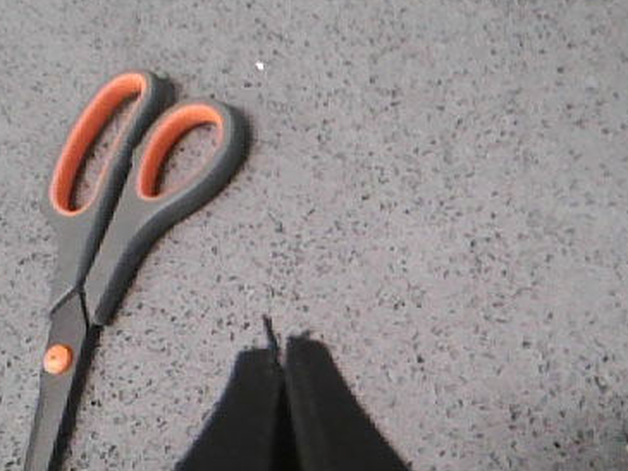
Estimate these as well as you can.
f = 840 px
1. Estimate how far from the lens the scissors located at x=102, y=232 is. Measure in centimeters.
Depth: 30.7 cm.
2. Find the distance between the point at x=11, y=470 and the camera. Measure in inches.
11.2 in from the camera.
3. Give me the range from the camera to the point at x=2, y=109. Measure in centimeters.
It's about 37.3 cm away.
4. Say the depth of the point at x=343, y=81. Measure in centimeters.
It's about 31.0 cm away.
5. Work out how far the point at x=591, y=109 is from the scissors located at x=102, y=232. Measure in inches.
6.9 in
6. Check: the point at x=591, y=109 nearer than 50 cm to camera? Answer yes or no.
yes
